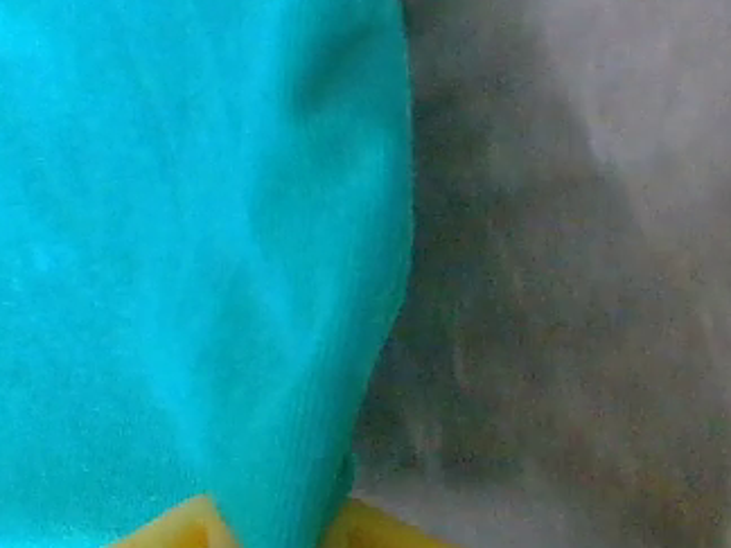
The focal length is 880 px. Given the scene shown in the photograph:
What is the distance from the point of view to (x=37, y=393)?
0.14 meters

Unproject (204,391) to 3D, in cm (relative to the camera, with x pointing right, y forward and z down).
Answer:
(-2.0, 11.1, 1.5)

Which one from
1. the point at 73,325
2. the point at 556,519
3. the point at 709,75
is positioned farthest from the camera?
the point at 73,325

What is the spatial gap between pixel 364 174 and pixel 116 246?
48mm

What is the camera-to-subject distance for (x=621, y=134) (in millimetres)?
83

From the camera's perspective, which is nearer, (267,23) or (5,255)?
(267,23)

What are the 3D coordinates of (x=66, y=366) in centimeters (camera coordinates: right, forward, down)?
(-4.5, 13.1, 1.4)

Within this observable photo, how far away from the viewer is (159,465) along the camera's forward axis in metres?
0.12

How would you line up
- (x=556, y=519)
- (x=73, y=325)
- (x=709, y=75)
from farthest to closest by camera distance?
(x=73, y=325)
(x=556, y=519)
(x=709, y=75)

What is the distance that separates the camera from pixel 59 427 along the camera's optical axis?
13.2 centimetres

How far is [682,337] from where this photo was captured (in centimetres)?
8.5

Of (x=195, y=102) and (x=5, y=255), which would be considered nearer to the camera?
(x=195, y=102)

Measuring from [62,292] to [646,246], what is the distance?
0.280 ft

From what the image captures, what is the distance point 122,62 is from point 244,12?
24 millimetres

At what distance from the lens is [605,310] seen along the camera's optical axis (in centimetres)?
8.9

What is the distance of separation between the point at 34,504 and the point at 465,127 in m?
0.09

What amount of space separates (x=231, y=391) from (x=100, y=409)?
0.03 metres

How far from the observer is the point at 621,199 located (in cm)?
8.4

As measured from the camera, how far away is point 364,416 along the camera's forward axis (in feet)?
0.38

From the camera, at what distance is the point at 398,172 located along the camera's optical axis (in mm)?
89

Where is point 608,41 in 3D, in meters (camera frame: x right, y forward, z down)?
(0.022, 0.081, -0.021)

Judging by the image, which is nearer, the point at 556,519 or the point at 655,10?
the point at 655,10

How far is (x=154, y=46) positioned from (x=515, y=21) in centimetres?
4.9
